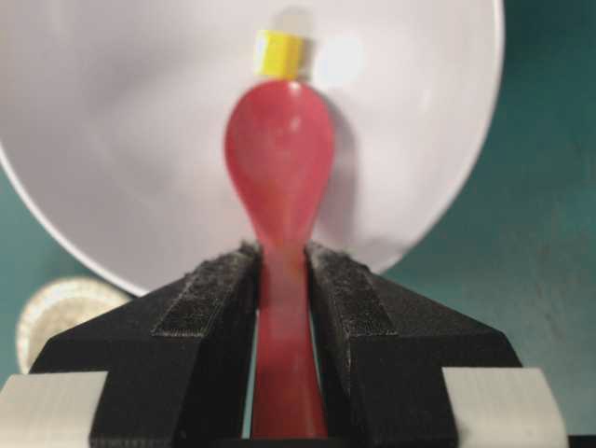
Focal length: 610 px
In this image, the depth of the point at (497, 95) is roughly 22.7 centimeters.
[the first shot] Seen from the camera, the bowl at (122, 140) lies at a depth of 21.5 centimeters.
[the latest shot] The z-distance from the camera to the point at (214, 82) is 22.6 centimeters.
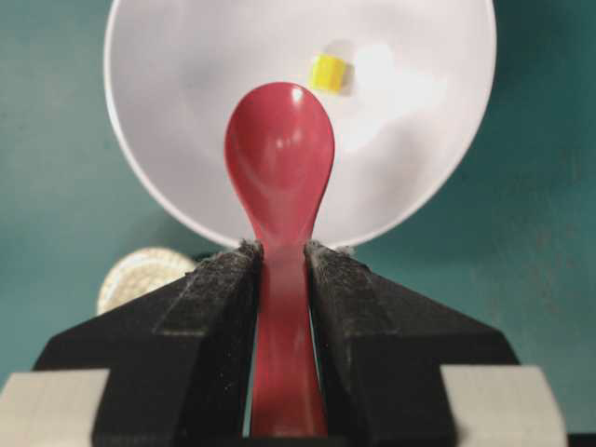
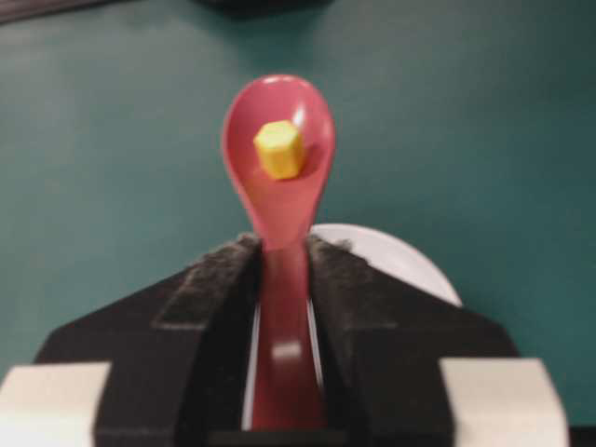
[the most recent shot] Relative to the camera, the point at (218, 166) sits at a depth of 48.6 centimeters.
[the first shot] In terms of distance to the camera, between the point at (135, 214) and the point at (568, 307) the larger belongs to the point at (568, 307).
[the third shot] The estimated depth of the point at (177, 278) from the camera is 11.6 centimeters.
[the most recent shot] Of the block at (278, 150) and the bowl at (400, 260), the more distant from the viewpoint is the bowl.
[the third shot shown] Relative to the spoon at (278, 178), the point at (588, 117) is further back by 27.2 centimeters.
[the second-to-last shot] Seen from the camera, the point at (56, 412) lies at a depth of 7.3 centimeters.
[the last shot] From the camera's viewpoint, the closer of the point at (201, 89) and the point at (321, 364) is the point at (321, 364).
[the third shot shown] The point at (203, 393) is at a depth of 8.7 centimeters.
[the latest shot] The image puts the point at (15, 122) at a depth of 54.1 centimeters.
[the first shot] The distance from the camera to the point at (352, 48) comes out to 21.6 centimeters.
